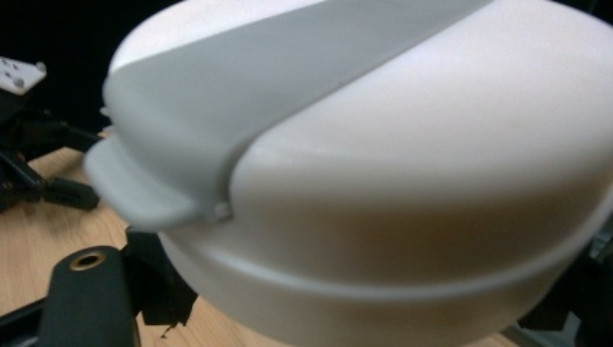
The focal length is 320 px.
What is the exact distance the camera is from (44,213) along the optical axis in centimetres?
29.5

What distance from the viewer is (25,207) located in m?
0.30

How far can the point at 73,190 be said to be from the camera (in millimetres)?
271

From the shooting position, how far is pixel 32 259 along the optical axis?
252mm

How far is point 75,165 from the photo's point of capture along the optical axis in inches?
14.03

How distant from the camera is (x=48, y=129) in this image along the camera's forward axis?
0.31 m

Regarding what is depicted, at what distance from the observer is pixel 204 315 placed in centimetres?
20.3

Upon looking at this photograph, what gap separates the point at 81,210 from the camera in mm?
294

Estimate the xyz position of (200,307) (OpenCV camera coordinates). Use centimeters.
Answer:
(-7.0, 8.9, 20.8)

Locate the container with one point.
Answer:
(404, 180)
